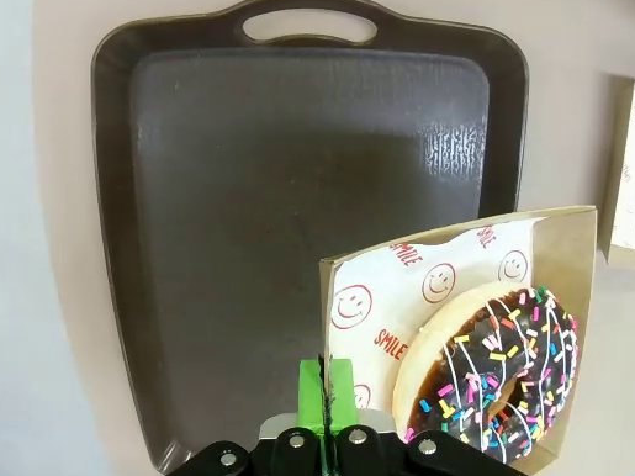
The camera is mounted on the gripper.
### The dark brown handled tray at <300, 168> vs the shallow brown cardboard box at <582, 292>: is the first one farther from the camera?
yes

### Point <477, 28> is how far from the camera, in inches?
It's roughly 9.9 in from the lens.

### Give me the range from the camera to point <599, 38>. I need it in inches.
That's 10.7 in.

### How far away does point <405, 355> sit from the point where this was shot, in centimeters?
Approximately 16.8 cm.

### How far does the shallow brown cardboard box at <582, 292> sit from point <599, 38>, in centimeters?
22.6 cm or so.

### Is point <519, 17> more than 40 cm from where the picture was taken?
no

